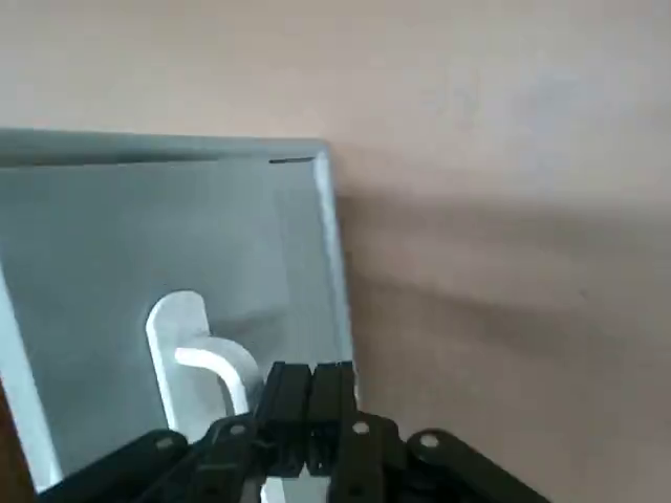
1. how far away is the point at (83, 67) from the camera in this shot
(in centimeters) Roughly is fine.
approximately 49 centimeters
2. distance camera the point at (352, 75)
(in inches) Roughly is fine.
approximately 14 inches
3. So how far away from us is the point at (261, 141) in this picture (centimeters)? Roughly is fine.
approximately 29 centimeters
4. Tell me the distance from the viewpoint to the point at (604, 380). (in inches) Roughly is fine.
approximately 13 inches
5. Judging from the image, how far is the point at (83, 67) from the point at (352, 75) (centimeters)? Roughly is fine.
approximately 35 centimeters
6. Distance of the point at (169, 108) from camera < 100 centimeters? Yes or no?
yes
